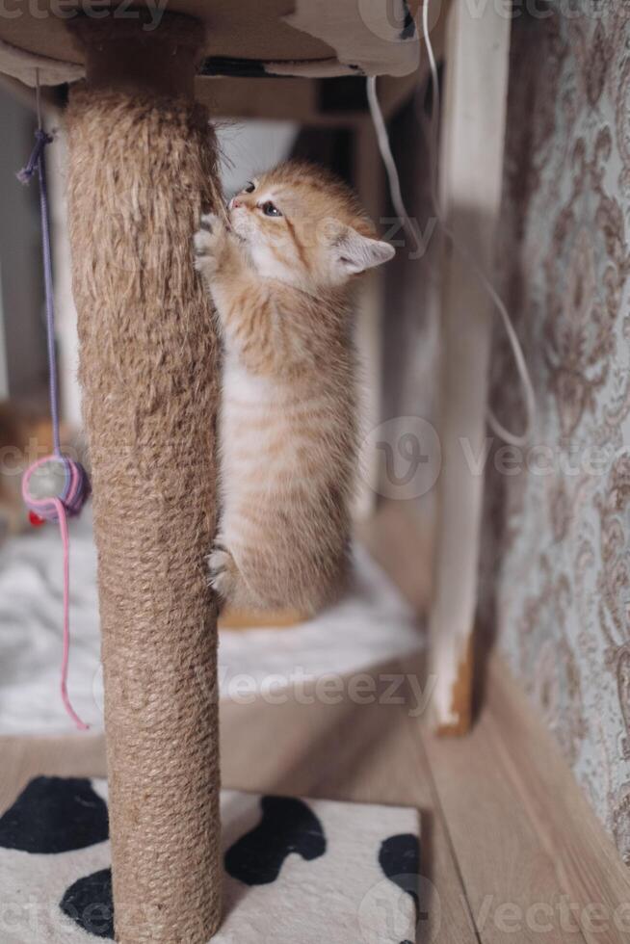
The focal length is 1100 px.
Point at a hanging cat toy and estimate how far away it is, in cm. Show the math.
Position in the image: (56, 469)
Edge pixels: (37, 79), (80, 729)
Size in pixels = sqrt((80 - 37)^2 + (729 - 79)^2) = 651 px
Real size ≈ 35.0 cm
Distance = focal length * real size / size in pixels = 1100 * 35.0 / 651 = 59.1 cm
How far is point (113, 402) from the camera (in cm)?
54.0
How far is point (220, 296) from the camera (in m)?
0.545
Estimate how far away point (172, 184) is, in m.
0.524
